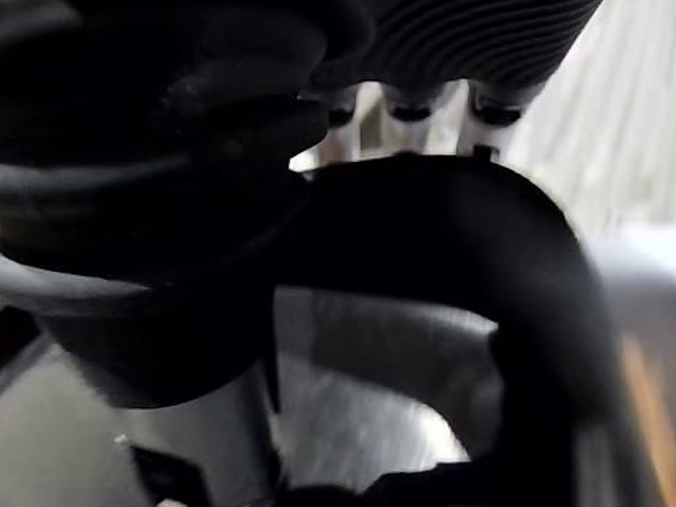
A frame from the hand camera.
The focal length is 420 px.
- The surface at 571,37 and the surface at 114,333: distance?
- Around 104 mm, point to point.
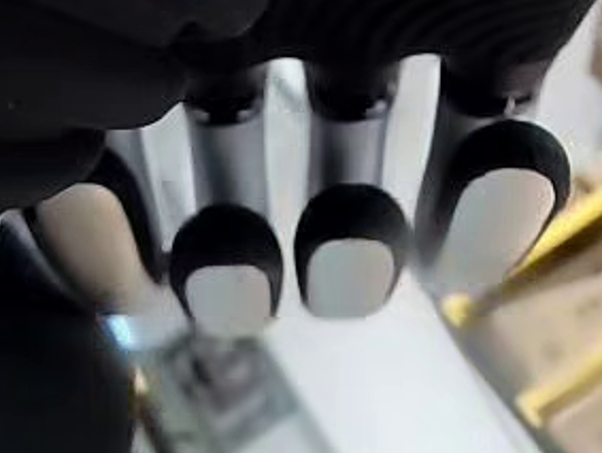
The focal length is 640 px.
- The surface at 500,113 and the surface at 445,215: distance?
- Around 19 mm, point to point.
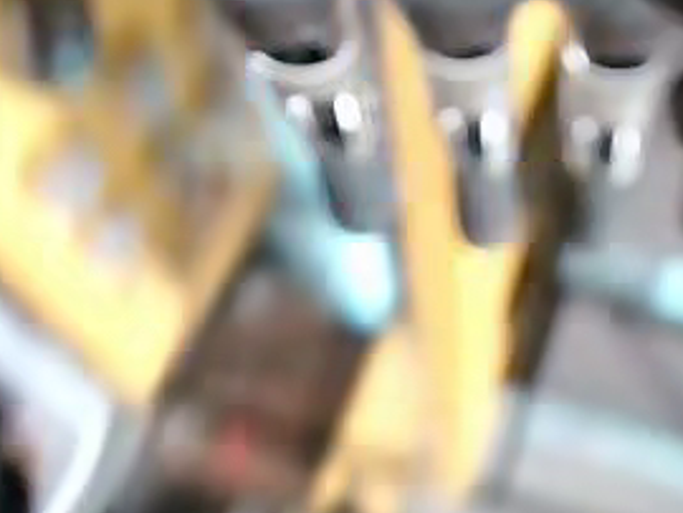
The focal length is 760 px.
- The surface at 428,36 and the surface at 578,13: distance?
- Around 24 mm, point to point.
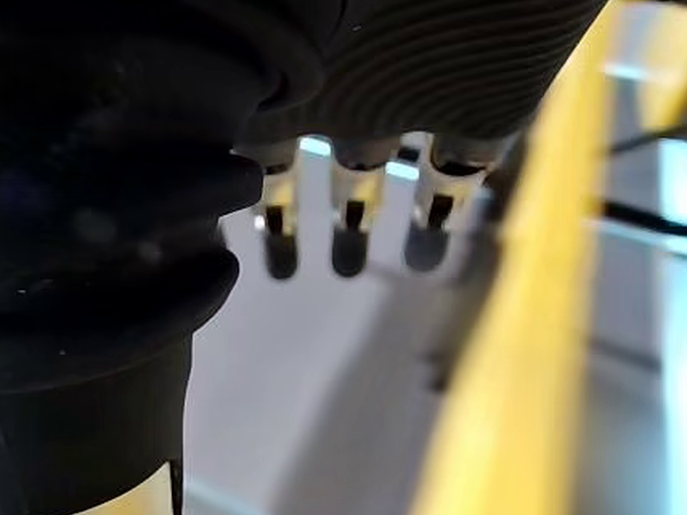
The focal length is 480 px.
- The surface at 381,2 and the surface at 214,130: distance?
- Around 29 mm, point to point.
